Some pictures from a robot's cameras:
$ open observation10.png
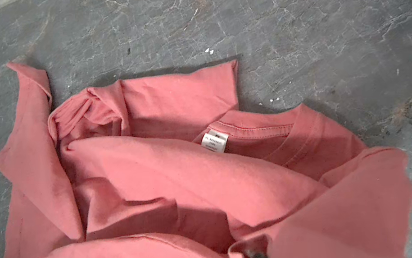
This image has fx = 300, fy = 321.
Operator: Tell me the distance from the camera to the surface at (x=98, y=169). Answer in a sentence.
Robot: The distance from the camera to the surface at (x=98, y=169) comes out to 423 mm.
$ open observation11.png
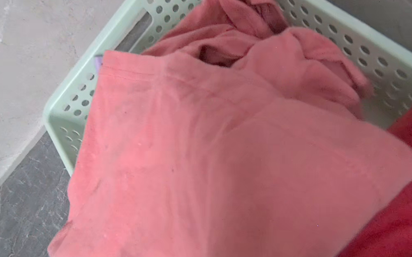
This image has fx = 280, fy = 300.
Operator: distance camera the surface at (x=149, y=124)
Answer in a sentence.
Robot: The surface at (x=149, y=124) is at a depth of 179 mm.
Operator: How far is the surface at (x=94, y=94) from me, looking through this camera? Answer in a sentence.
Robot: The scene depth at the surface at (x=94, y=94) is 247 mm.
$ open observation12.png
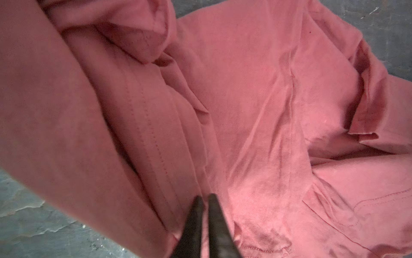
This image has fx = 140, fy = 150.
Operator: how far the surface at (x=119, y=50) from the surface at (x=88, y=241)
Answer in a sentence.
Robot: The actual distance between the surface at (x=119, y=50) and the surface at (x=88, y=241) is close to 143 mm.
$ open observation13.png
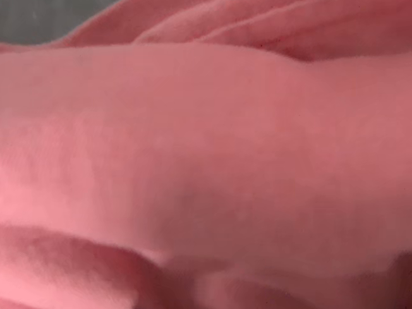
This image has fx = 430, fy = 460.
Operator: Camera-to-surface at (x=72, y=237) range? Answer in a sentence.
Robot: The z-distance from the camera to the surface at (x=72, y=237) is 102 mm.
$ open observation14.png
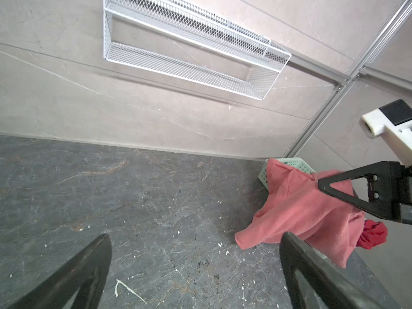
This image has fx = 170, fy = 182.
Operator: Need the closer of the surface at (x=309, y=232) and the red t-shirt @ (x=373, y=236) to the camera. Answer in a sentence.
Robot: Between the surface at (x=309, y=232) and the red t-shirt @ (x=373, y=236), the one that comes first in depth is the surface at (x=309, y=232).
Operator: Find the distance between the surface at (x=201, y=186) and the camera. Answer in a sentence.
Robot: From where the picture was taken, the surface at (x=201, y=186) is about 580 mm away.
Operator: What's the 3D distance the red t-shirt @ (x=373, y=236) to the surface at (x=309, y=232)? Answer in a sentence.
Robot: The distance from the red t-shirt @ (x=373, y=236) to the surface at (x=309, y=232) is 326 mm.
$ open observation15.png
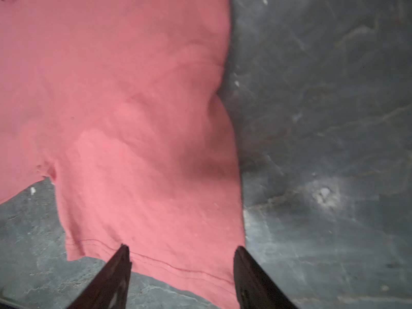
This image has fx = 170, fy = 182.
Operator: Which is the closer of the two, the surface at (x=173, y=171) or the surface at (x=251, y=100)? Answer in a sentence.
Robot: Of the surface at (x=173, y=171) and the surface at (x=251, y=100), the one in front from the camera's view is the surface at (x=251, y=100).
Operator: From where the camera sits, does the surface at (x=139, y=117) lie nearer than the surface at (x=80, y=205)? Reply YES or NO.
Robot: YES
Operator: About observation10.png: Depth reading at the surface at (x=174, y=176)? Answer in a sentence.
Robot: The surface at (x=174, y=176) is at a depth of 338 mm.
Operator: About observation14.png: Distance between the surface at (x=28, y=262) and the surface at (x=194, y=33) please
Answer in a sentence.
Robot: The actual distance between the surface at (x=28, y=262) and the surface at (x=194, y=33) is close to 558 mm.
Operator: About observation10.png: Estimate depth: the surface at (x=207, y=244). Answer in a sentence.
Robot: Relative to the camera, the surface at (x=207, y=244) sits at a depth of 338 mm.
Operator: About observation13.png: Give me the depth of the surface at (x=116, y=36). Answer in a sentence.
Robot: Measured from the camera, the surface at (x=116, y=36) is 125 mm away.
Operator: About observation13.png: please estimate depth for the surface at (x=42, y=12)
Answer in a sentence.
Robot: The depth of the surface at (x=42, y=12) is 149 mm.
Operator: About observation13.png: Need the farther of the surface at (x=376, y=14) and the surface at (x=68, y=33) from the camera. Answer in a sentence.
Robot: Of the surface at (x=376, y=14) and the surface at (x=68, y=33), the more remote from the camera is the surface at (x=68, y=33).
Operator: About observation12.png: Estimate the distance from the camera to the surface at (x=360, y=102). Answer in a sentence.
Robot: The distance from the camera to the surface at (x=360, y=102) comes out to 150 mm.
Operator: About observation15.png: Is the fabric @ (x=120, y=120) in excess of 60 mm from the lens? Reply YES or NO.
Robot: YES
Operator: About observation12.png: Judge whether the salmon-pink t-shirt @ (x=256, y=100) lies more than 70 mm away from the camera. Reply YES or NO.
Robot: YES
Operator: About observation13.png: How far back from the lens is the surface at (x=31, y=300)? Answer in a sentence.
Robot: Judging by eye, the surface at (x=31, y=300) is 112 mm from the camera.
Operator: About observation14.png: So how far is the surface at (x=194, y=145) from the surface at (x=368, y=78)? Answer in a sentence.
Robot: The actual distance between the surface at (x=194, y=145) and the surface at (x=368, y=78) is close to 696 mm.
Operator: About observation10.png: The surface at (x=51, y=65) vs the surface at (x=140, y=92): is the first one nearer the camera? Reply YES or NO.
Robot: NO
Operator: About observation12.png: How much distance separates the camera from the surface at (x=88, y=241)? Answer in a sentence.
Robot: The distance from the camera to the surface at (x=88, y=241) comes out to 119 mm.
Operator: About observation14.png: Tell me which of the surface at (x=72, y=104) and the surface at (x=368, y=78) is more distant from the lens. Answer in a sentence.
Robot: Of the pair the surface at (x=72, y=104) and the surface at (x=368, y=78), the one farther out is the surface at (x=368, y=78).
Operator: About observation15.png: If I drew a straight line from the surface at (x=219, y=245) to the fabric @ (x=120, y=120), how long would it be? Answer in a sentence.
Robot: In the real scene, the surface at (x=219, y=245) and the fabric @ (x=120, y=120) are separated by 127 mm, point to point.
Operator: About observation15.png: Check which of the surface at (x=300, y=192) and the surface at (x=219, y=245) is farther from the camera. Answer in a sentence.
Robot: Of the surface at (x=300, y=192) and the surface at (x=219, y=245), the one farther from the camera is the surface at (x=219, y=245).
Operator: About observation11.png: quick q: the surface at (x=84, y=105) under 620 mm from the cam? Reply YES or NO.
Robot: YES
